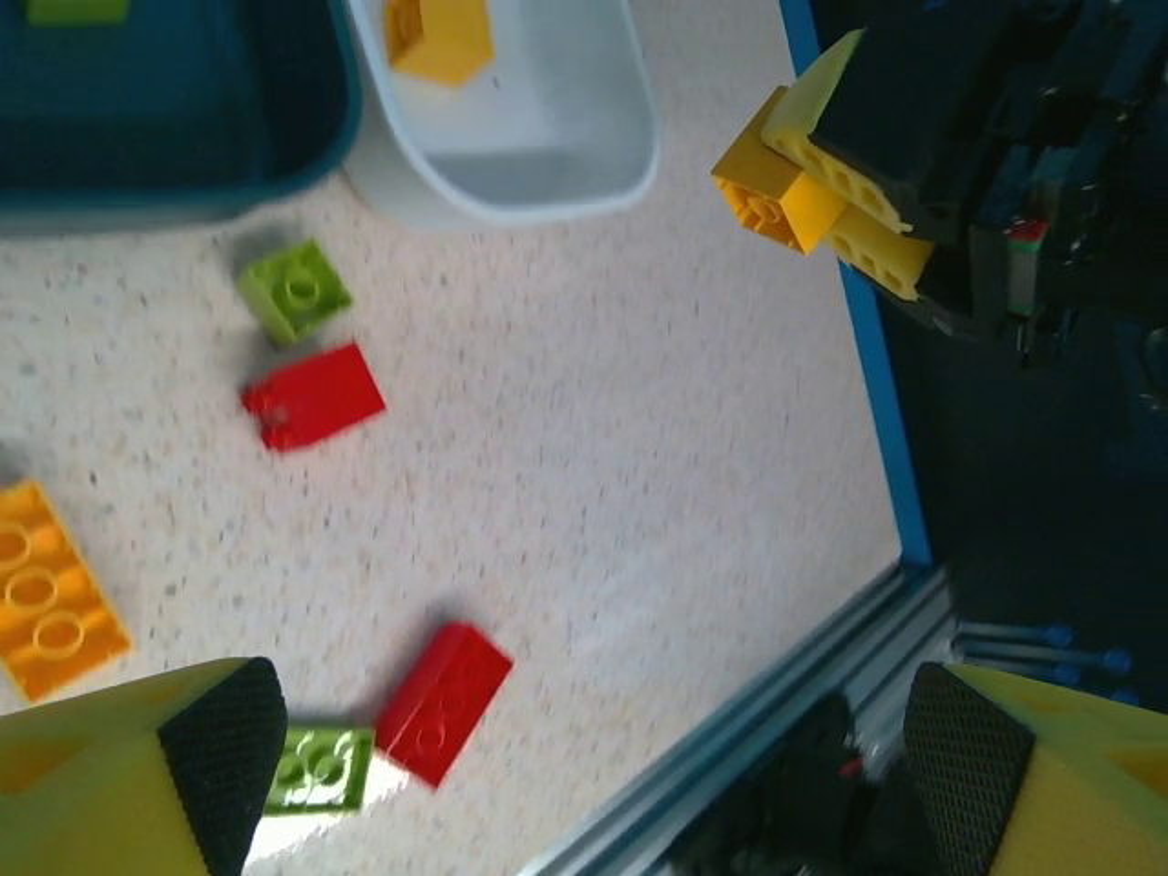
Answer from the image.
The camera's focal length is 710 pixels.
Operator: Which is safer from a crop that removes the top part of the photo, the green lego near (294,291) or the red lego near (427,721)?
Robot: The red lego
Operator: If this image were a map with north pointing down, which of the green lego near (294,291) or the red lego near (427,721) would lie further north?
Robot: The red lego
